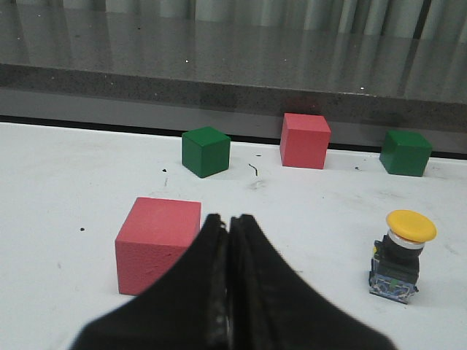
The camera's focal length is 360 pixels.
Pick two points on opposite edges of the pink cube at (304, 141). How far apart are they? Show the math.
True size ≈ 8.1 cm
Edge pixels: (303, 167), (307, 114)
Size in pixels = sqrt((307 - 303)^2 + (167 - 114)^2) = 53 px
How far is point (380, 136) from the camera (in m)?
0.571
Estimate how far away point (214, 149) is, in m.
0.467
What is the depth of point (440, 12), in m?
1.082
